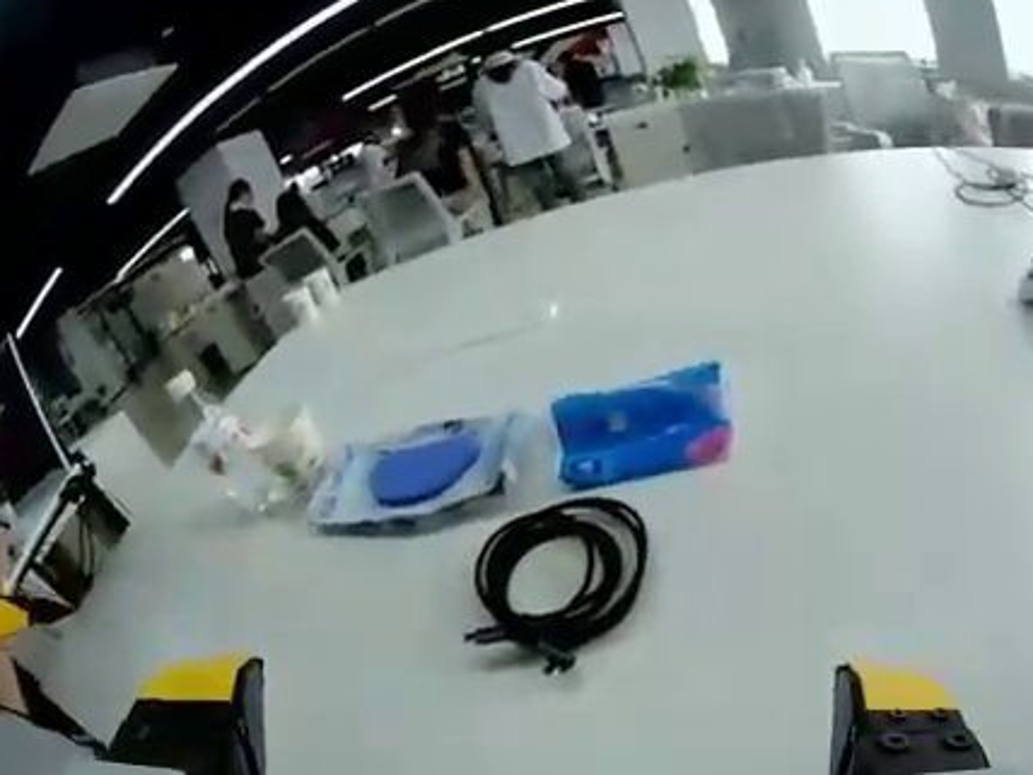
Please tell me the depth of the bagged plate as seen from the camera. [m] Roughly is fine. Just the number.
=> 0.43
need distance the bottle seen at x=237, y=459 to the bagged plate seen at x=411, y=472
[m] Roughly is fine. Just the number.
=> 0.21
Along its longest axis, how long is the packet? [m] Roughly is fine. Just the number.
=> 0.13
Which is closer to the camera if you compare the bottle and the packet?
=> packet
